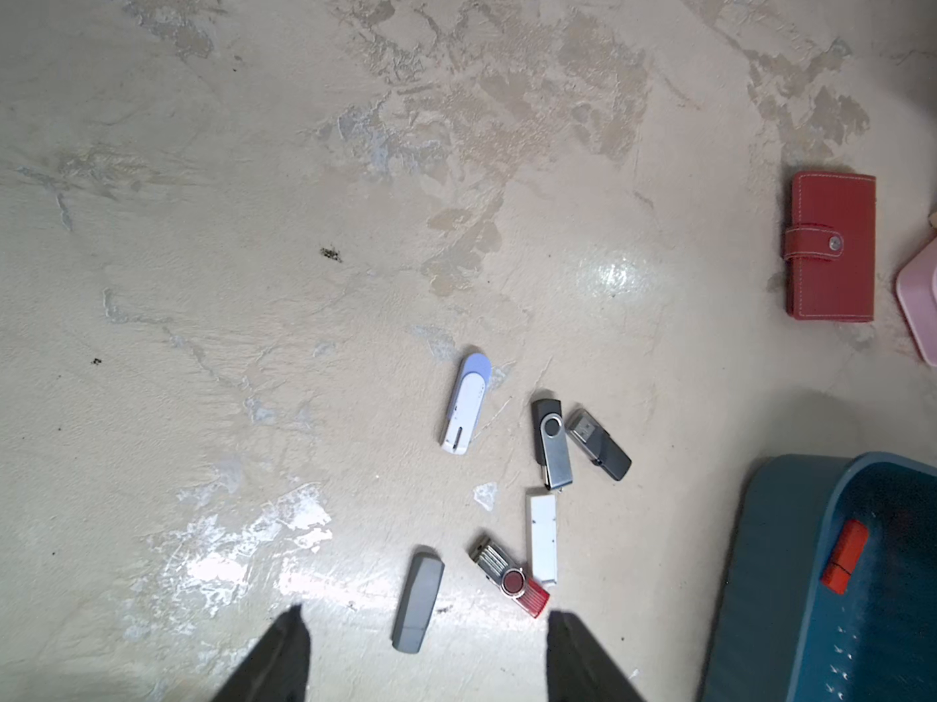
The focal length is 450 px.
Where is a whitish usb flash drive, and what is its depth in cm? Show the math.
Pixel: (476, 370)
Edge pixels: (452, 452), (481, 354)
Size in pixels = √((481 − 452)² + (452 − 354)²) = 102 px
Actual size ≈ 5.9 cm
Depth = focal length × actual size ÷ size in pixels = 450 × 5.9 ÷ 102 = 26.0 cm
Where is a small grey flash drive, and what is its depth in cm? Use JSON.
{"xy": [414, 613], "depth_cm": 26.6}
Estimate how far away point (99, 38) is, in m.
0.23
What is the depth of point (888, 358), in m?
0.37
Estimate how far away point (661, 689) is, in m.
0.32
